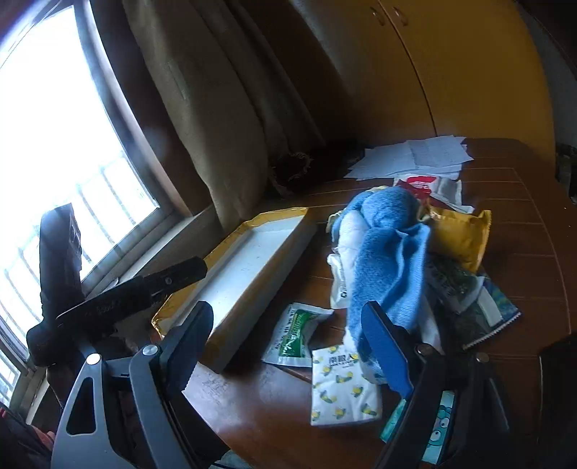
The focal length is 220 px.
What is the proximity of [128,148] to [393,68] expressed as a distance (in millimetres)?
783

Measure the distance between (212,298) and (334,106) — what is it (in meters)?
0.669

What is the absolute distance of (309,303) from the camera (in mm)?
275

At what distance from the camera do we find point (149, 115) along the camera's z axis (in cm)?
40.9

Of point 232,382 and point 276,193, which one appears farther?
point 276,193

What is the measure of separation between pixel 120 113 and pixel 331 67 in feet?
2.087

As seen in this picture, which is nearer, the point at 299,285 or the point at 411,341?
the point at 411,341

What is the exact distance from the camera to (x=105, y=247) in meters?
0.449

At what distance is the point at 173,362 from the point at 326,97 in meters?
0.778

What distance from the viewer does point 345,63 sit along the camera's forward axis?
499 millimetres

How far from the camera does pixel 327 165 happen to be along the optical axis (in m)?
0.671

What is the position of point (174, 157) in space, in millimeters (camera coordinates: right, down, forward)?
(-281, -213, 470)

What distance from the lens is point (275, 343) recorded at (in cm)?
23.7

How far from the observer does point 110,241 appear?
0.461 m

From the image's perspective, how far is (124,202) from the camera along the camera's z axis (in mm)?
491

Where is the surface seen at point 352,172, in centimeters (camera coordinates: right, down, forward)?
(18.4, -20.0, 58.8)

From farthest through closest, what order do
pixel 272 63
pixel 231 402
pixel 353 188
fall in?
pixel 272 63
pixel 353 188
pixel 231 402

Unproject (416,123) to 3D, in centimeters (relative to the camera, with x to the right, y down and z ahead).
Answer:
(39.3, -36.5, 52.1)

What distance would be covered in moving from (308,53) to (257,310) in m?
0.748

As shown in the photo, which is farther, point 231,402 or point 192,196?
point 192,196

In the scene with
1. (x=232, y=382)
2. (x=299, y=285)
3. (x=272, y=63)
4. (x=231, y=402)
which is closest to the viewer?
(x=231, y=402)

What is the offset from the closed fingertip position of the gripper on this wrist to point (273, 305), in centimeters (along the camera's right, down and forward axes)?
(-2.0, 5.0, 16.9)

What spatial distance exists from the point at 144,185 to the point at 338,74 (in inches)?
26.19

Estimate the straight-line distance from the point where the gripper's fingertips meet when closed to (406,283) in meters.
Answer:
0.089

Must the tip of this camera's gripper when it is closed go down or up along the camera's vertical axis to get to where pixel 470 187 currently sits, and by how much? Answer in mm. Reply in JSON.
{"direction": "up", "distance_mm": 134}

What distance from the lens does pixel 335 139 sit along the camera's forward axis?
0.702 meters

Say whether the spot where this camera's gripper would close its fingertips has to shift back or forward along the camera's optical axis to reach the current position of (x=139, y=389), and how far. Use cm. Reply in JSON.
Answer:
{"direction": "back", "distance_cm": 8.3}
